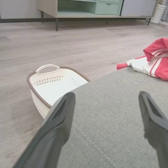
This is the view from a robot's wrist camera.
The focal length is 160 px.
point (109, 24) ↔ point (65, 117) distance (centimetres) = 250
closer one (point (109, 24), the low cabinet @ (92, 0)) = low cabinet @ (92, 0)
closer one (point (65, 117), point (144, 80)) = point (65, 117)
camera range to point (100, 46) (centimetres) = 159
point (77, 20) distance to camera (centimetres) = 230
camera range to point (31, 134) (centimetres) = 65
